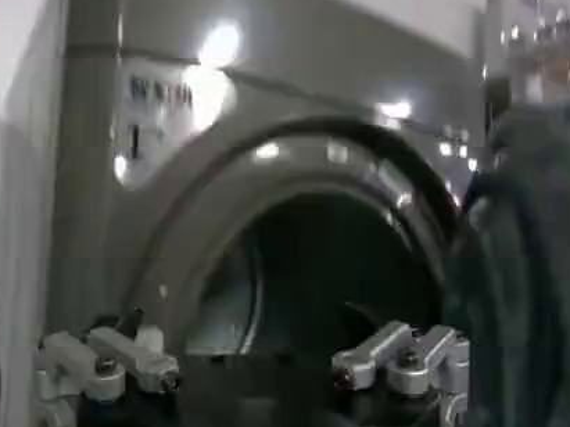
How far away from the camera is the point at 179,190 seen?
444 millimetres

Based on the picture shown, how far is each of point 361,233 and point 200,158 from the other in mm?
283

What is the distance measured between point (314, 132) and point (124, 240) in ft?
0.891

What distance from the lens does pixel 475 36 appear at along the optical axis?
93.78 inches

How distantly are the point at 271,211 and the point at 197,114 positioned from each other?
0.149 metres

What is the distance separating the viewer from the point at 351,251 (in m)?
0.660

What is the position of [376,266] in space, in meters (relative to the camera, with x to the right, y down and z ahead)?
(0.128, 0.076, 0.676)

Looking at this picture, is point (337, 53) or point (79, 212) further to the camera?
point (337, 53)

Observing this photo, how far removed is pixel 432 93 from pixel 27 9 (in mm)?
973

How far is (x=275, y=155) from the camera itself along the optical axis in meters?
0.534

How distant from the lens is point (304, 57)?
550 millimetres

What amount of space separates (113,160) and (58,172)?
0.051m

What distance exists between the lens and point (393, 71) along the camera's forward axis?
25.34 inches

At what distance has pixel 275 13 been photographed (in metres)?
0.528

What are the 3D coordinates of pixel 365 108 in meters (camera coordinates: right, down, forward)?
(0.101, -0.135, 0.605)

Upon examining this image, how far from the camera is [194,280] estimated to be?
46.8 cm

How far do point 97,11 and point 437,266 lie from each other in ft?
1.847

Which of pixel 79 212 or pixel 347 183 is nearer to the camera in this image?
pixel 79 212

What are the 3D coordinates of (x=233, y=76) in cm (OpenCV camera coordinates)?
(-5.6, -14.7, 48.9)

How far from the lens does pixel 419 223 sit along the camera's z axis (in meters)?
0.691
